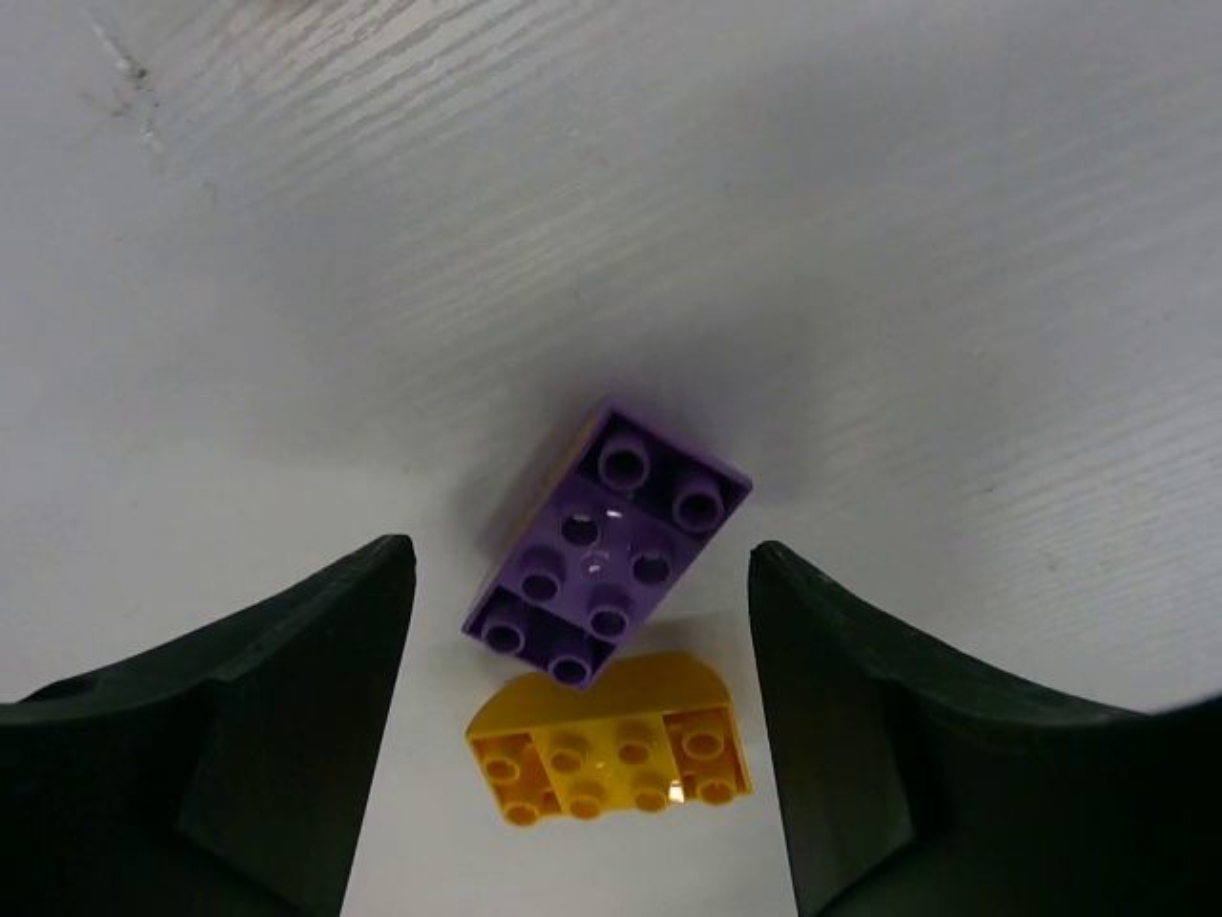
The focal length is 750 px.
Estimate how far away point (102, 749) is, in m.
0.06
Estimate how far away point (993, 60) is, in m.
0.12
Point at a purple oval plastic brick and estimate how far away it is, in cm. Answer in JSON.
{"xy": [625, 453], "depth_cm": 13.8}
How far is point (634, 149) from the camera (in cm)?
13.0
